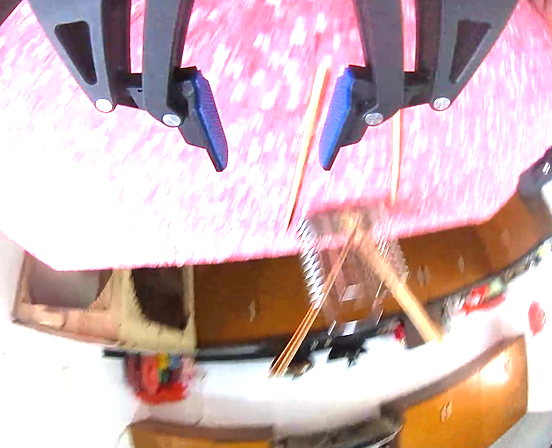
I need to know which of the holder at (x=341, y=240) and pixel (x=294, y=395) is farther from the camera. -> Pixel (x=294, y=395)
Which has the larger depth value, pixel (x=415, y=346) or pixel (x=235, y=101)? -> Pixel (x=415, y=346)
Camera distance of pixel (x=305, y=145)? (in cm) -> 23.5 cm
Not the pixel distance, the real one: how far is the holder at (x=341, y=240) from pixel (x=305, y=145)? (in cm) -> 15.1 cm
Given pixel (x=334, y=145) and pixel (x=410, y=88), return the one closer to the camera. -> Pixel (x=410, y=88)
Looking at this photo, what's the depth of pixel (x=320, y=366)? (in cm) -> 163.1 cm
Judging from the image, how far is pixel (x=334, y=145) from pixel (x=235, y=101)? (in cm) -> 12.6 cm
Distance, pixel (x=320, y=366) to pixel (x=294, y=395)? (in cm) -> 31.9 cm
